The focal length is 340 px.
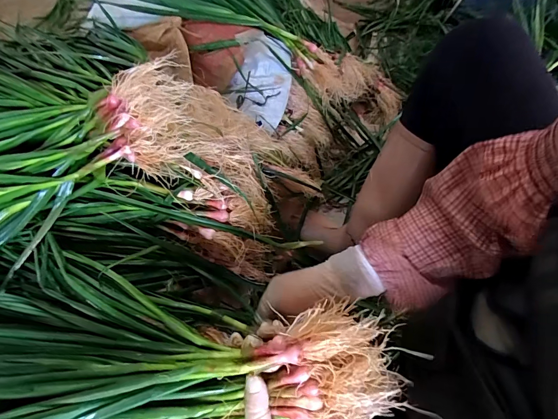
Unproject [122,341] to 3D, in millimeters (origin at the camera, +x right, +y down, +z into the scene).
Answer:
(-169, 142, 363)

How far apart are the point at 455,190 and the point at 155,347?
35.3cm

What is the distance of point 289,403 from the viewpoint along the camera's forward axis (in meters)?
0.31

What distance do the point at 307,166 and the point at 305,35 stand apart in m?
0.45

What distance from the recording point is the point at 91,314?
383 millimetres

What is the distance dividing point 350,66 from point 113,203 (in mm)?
698

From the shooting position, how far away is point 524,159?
0.29m

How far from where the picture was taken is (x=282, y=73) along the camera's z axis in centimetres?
69.7

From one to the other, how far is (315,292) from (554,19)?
38.76 inches

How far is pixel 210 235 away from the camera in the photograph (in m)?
0.49

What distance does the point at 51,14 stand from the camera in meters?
1.22

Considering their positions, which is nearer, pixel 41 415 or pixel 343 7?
pixel 41 415

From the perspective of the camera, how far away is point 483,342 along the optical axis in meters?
0.32

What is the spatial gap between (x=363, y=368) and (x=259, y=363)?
0.10m

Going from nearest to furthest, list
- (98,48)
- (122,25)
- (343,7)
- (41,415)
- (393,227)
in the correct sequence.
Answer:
(41,415) → (393,227) → (98,48) → (122,25) → (343,7)

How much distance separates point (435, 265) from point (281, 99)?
45.9cm

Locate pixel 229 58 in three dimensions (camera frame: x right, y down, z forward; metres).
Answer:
(-0.098, -0.302, 0.675)

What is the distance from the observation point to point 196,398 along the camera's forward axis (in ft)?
1.05

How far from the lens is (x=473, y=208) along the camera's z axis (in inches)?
13.81

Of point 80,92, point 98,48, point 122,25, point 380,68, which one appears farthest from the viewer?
point 380,68

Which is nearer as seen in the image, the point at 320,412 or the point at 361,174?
the point at 320,412

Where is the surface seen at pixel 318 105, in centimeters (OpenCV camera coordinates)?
(8.9, -23.4, 75.8)

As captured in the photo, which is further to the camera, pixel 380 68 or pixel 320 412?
pixel 380 68
